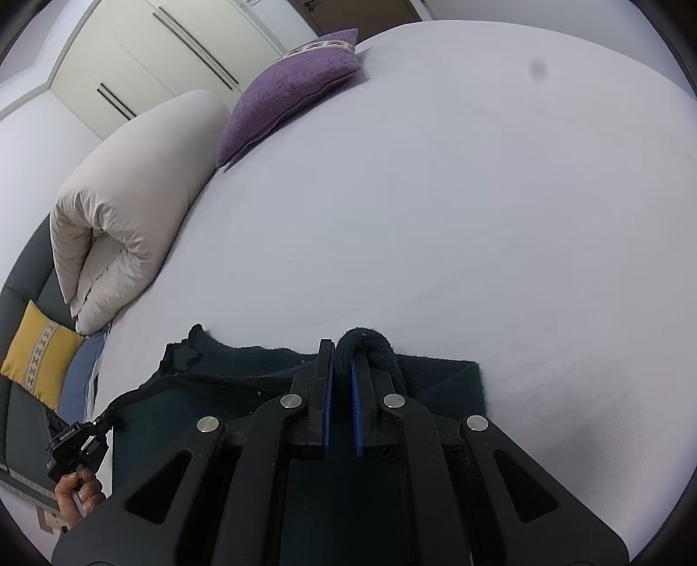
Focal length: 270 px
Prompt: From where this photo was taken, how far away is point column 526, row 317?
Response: I'd say 0.112 meters.

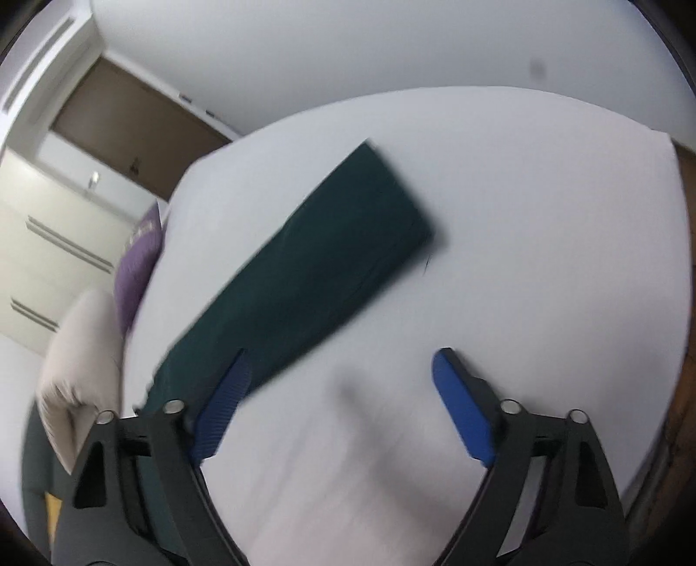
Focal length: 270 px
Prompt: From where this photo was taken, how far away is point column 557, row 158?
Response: I'd say 0.158 meters.

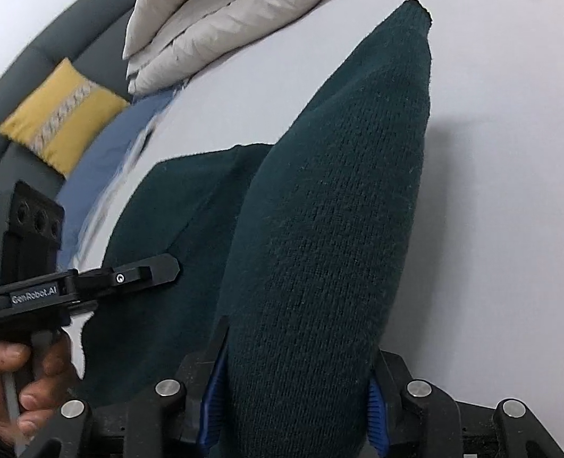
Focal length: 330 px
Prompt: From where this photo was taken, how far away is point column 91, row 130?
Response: I'd say 1.133 meters.

